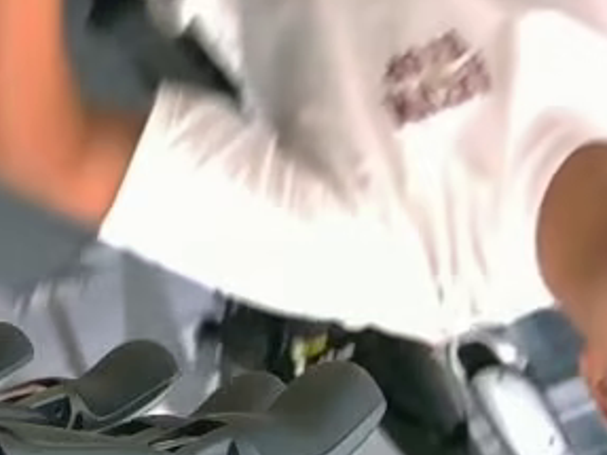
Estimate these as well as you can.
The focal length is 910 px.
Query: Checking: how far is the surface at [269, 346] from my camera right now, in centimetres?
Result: 171.5
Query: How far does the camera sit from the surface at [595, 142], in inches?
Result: 30.1
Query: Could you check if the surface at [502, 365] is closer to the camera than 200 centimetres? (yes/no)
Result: yes
